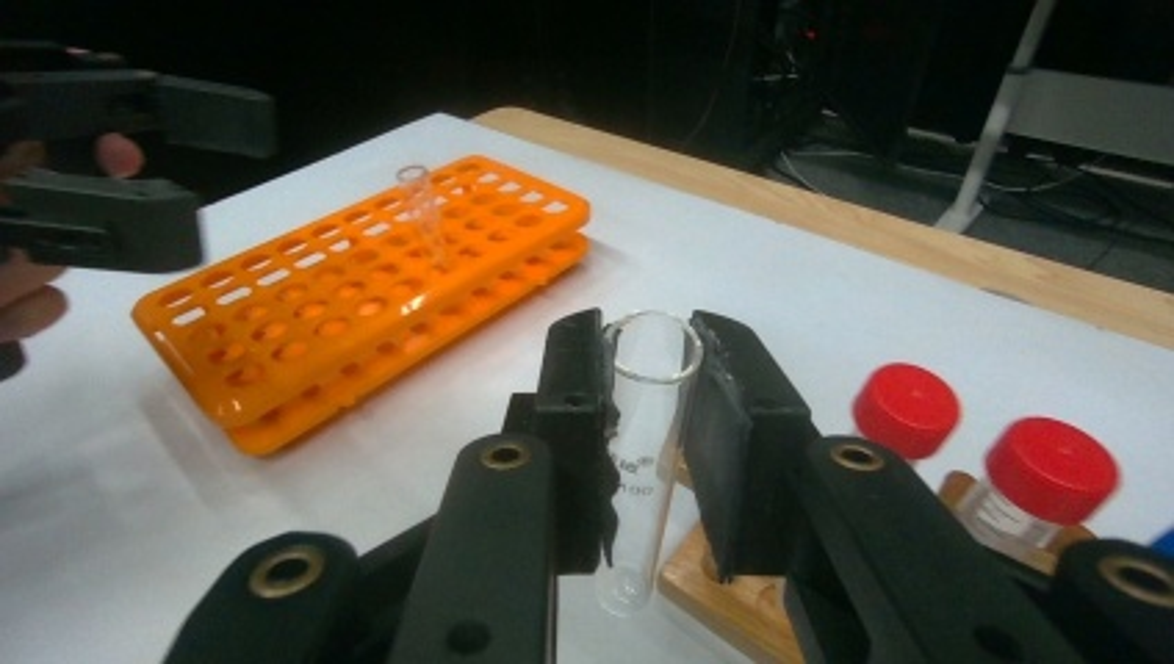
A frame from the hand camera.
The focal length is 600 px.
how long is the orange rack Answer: approx. 24.0 cm
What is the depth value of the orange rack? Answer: approx. 30.8 cm
